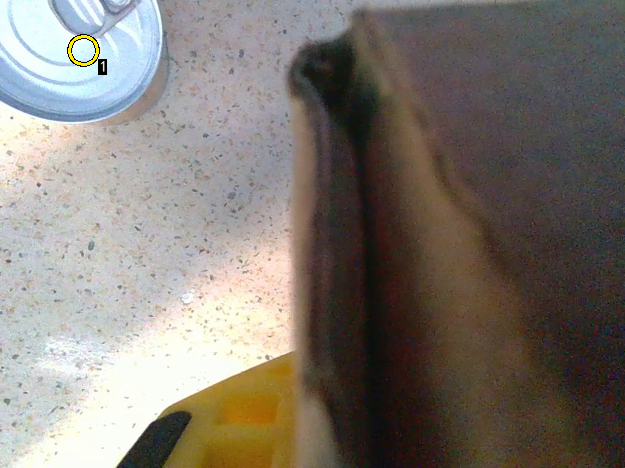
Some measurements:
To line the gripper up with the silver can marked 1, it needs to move 92 mm to the left.
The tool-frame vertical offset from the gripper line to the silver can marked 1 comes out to 70 mm up.
